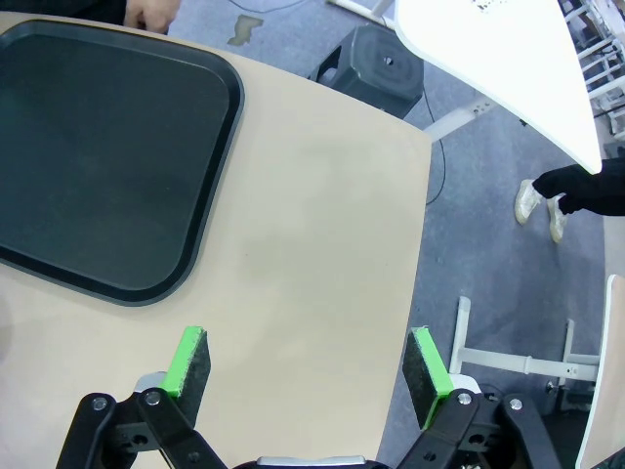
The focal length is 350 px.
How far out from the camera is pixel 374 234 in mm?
382

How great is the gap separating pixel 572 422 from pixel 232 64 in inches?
80.60

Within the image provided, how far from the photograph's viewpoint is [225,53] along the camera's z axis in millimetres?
351

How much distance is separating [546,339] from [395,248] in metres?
1.791

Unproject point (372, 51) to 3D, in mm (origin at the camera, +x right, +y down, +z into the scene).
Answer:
(188, -611, 1009)

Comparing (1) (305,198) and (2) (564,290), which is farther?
(2) (564,290)

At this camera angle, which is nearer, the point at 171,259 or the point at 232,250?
the point at 171,259

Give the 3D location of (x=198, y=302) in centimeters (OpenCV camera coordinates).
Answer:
(-10.6, 5.6, 31.2)

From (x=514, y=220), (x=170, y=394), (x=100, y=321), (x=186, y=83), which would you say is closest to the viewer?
(x=170, y=394)

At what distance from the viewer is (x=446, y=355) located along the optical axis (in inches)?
53.89

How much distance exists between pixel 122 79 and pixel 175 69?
5.9 cm

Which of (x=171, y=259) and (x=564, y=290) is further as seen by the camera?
(x=564, y=290)

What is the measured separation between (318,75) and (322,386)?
120.7 centimetres

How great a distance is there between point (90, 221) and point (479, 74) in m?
0.589

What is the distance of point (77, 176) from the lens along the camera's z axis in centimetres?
28.3

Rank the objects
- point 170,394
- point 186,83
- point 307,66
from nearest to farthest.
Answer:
1. point 170,394
2. point 186,83
3. point 307,66

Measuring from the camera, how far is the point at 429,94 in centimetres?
156.6

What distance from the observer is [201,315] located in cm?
31.1

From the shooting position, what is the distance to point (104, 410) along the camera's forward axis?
0.267 feet

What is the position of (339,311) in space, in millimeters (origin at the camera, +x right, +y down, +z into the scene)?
(26, 71, 357)

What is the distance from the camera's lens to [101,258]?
0.283 metres

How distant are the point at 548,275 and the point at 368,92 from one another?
4.792ft

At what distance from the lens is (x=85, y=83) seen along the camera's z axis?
0.293 m
